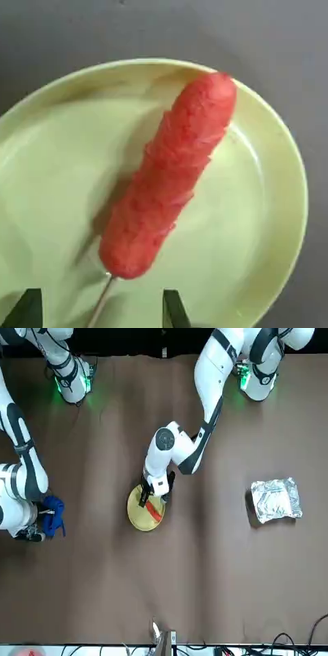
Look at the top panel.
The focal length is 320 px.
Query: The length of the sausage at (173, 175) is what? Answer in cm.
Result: Roughly 9.1 cm
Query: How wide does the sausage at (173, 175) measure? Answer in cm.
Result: Roughly 2.3 cm
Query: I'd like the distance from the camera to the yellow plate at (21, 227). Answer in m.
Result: Roughly 0.145 m
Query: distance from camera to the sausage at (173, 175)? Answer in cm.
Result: Roughly 12.1 cm
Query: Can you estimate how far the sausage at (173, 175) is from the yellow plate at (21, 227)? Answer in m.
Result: Roughly 0.073 m
